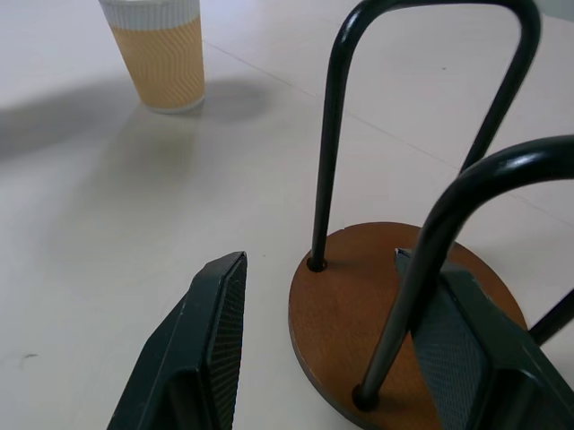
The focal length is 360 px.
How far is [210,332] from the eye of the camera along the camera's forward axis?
6.7 centimetres

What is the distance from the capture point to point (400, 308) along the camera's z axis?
87mm

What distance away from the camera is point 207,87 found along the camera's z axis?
0.333 metres

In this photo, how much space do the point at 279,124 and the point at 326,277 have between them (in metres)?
0.157

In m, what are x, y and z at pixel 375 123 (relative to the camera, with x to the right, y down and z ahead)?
(0.076, -0.075, 0.291)

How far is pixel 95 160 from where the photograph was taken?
25.4cm

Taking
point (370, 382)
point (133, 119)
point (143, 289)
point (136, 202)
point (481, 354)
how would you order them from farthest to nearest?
1. point (133, 119)
2. point (136, 202)
3. point (143, 289)
4. point (370, 382)
5. point (481, 354)

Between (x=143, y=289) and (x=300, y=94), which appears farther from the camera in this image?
(x=300, y=94)

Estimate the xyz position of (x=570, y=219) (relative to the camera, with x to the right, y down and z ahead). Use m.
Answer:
(0.179, 0.004, 0.218)

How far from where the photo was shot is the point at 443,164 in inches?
10.02

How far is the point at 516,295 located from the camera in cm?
17.7

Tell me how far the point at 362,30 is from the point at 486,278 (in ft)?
0.448

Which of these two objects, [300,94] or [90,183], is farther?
[300,94]

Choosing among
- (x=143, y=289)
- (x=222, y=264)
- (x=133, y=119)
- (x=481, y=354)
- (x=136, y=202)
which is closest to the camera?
(x=481, y=354)

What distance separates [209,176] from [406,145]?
150 mm

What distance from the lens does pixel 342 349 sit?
0.152 meters

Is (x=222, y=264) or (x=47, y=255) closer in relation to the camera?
(x=222, y=264)

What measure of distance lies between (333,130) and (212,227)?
0.371ft

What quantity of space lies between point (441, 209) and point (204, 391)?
0.182 feet

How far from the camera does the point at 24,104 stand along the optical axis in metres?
0.304

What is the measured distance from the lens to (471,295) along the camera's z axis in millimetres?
73

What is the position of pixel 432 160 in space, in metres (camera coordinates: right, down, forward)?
(0.109, -0.039, 0.257)

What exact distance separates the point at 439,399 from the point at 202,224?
6.35 inches
